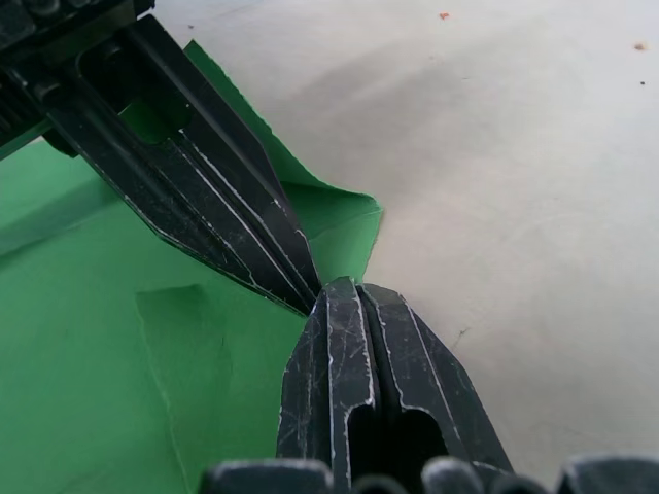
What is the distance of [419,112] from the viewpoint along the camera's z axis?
145mm

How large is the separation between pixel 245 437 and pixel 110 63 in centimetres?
9.1

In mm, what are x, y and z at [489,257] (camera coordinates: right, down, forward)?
(45, 4, 113)

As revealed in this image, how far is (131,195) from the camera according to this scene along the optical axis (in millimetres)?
88

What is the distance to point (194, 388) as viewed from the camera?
9.3cm

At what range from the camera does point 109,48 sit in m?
0.09

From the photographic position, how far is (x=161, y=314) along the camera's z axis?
10.5 centimetres

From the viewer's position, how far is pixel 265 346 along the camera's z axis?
99 mm

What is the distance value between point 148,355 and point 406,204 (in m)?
0.08

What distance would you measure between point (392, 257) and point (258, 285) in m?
0.04

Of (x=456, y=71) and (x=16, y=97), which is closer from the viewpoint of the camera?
(x=16, y=97)

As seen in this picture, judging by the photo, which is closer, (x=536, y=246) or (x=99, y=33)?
(x=99, y=33)

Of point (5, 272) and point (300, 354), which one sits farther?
point (5, 272)

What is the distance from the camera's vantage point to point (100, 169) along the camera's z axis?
0.289 feet

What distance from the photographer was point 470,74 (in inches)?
6.08

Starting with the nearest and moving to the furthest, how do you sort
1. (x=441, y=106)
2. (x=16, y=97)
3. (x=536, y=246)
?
(x=16, y=97) < (x=536, y=246) < (x=441, y=106)

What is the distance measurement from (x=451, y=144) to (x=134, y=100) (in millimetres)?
97

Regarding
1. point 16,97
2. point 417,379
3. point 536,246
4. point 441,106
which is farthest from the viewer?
point 441,106

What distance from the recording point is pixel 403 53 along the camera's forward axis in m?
0.16

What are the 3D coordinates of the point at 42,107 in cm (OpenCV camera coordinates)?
(-6.2, -3.0, 8.5)

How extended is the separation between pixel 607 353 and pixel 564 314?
0.042 feet

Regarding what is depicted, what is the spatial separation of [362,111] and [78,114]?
9.1cm

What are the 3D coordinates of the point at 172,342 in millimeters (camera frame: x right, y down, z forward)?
(-38, 24, 97)
